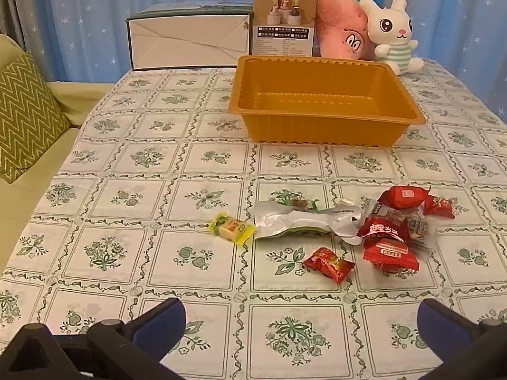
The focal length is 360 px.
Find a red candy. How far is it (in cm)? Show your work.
Position in the image: (323, 261)
Endpoints: (312, 254), (347, 273)
Apparent size = √((347 − 312)² + (273 − 254)²) = 40 px
Physical size ≈ 4.0 cm
Depth = focal length × physical size ÷ apparent size = 360 × 4.0 ÷ 40 = 36.0 cm
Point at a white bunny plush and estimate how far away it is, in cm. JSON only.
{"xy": [388, 27], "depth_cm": 67.4}
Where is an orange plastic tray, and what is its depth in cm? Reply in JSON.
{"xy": [286, 98], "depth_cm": 60.8}
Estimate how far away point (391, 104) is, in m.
0.558
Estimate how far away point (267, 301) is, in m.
0.318
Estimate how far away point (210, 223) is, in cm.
37.1
